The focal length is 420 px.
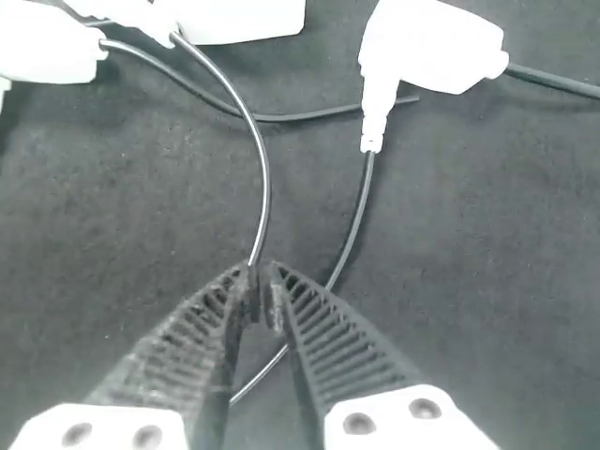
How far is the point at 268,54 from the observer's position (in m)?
0.176

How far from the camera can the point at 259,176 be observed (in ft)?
0.558

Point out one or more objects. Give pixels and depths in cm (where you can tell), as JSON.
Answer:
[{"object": "thin black cable", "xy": [265, 188]}, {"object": "white angled connector", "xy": [431, 46], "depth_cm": 15.0}]

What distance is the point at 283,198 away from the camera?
0.170 metres

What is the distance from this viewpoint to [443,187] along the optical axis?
177mm

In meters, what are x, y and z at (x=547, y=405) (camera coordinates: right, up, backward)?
(0.101, -0.075, -0.171)

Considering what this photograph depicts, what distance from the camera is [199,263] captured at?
0.164 m

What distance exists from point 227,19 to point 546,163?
0.469 feet

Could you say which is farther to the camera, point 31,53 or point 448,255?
point 448,255

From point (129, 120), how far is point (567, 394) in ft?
0.677

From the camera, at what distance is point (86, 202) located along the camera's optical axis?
0.534 feet

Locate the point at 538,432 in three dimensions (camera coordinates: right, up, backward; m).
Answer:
(0.097, -0.086, -0.169)

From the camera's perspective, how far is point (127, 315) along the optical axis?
0.160 metres

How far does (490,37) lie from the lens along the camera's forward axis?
152 mm

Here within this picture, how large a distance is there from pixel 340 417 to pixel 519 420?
0.132 meters

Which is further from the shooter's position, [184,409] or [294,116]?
[294,116]

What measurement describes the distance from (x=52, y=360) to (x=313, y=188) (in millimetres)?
116

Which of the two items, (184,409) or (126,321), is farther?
(126,321)
